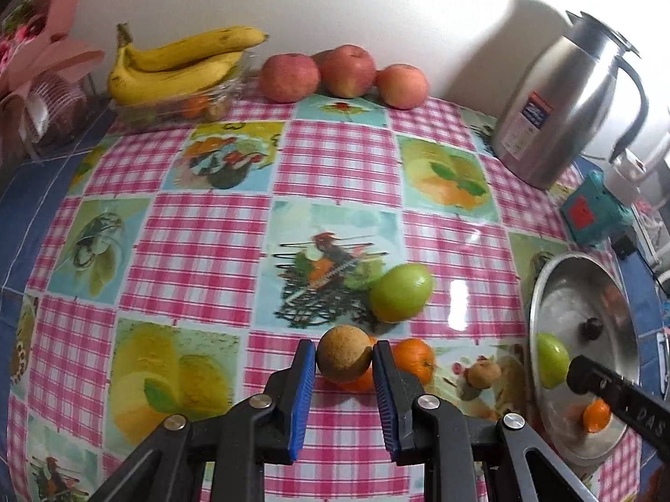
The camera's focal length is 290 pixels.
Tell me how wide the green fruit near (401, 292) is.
4.9 cm.
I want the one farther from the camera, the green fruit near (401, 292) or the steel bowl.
The steel bowl.
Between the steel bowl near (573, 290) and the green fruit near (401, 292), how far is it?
24.6 cm.
